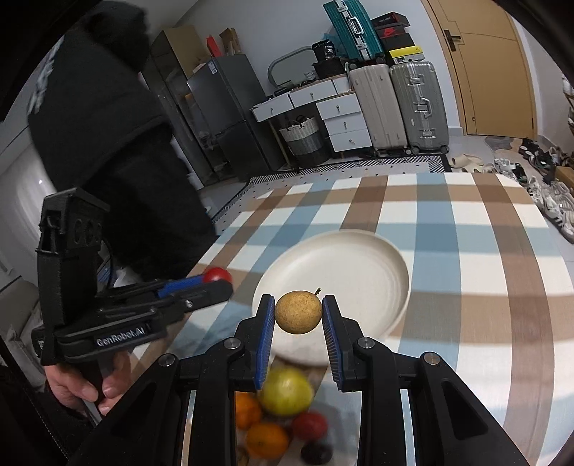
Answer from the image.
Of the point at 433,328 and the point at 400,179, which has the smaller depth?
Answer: the point at 433,328
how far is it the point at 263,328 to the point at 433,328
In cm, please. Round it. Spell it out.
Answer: nineteen centimetres
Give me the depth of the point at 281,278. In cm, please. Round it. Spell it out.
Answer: thirty-two centimetres
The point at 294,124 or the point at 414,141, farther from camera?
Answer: the point at 294,124
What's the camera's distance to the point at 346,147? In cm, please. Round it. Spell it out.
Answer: one hundred eighty-one centimetres
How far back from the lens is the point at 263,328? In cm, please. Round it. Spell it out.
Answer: nine centimetres
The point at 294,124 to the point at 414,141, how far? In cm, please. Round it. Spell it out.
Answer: one hundred thirteen centimetres
